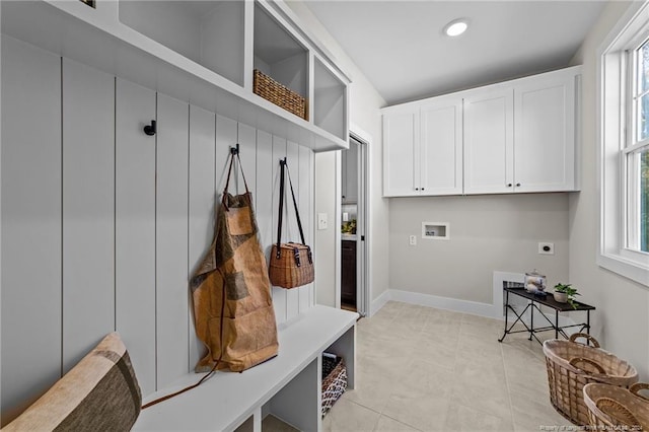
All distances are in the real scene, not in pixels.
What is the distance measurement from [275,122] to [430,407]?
68.5 inches

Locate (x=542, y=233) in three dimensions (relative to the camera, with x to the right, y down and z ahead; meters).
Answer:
(2.13, 0.17, 2.66)

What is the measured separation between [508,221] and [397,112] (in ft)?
5.49

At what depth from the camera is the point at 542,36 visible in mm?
2178

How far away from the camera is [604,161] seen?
189cm

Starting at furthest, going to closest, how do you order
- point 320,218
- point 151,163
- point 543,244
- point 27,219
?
point 543,244 → point 320,218 → point 151,163 → point 27,219

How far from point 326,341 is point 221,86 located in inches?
45.7

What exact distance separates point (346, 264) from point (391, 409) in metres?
1.77

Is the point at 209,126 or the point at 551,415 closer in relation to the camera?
the point at 209,126

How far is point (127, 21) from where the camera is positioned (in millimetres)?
887

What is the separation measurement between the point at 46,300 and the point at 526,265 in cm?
344

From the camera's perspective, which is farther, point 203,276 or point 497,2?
point 497,2

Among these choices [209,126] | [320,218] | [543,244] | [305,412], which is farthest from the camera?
[543,244]

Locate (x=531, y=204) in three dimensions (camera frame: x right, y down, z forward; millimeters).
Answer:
(2066, -116, 2703)

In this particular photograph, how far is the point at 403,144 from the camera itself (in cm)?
310

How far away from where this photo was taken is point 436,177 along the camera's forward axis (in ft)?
9.58

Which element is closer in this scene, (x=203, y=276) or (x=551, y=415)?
(x=203, y=276)

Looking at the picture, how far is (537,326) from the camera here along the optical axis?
105 inches

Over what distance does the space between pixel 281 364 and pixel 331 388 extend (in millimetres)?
588

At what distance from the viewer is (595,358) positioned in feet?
5.30

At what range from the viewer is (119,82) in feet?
2.68

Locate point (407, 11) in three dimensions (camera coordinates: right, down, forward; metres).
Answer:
(0.58, -1.43, 1.90)

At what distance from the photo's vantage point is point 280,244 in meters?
1.42
